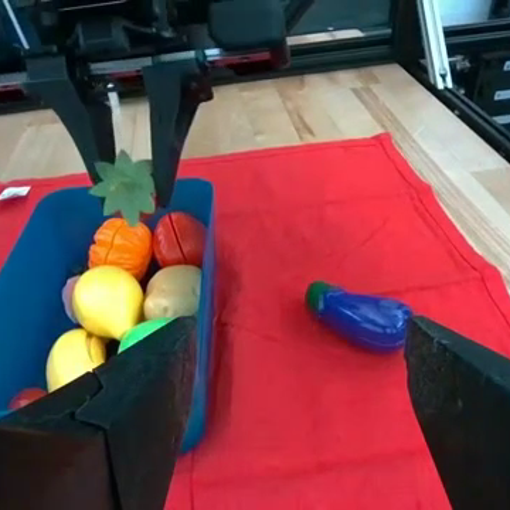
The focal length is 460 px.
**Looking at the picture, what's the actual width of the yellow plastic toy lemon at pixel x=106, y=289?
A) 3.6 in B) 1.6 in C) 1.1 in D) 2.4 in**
B

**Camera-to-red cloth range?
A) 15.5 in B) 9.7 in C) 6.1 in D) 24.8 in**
A

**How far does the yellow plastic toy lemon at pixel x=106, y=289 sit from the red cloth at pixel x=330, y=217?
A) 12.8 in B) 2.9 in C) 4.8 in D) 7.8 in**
D

